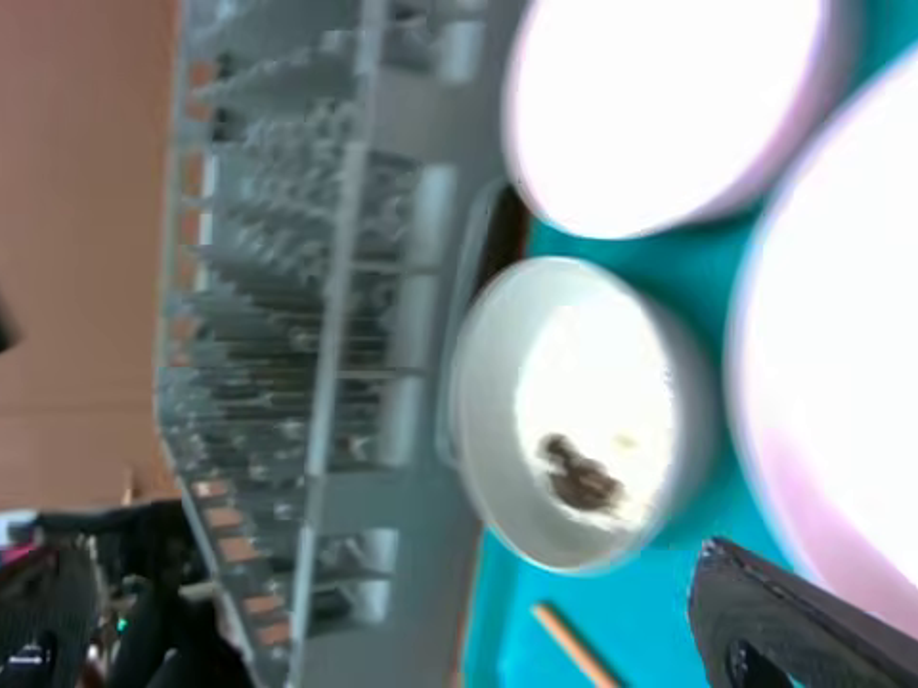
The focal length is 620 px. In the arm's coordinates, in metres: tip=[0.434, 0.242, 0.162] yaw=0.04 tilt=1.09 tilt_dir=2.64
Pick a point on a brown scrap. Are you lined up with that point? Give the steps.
Brown scrap: at (584, 476)
Going straight down, the gripper lands at: (871, 478)
Offset right in the picture ≈ -0.096 m
Offset up in the picture ≈ -0.012 m
Picture right, in the arm's axes = (cos(yaw), sin(yaw)) = (cos(0.04), sin(0.04)) = (0.999, 0.040)
Picture up, in the arm's axes = (-sin(yaw), cos(yaw)) = (-0.040, 0.999)
Move = offset right × picture right + offset up × picture up = -0.096 × (0.999, 0.040) + (-0.012) × (-0.040, 0.999) = (-0.095, -0.016) m
New position = tip + move = (0.434, 0.242) + (-0.095, -0.016) = (0.339, 0.226) m
Distance to move = √((-0.095)² + (-0.016)²) = 0.096 m
Lined up (within 0.02 m)? 0.096 ≥ 0.02, so no
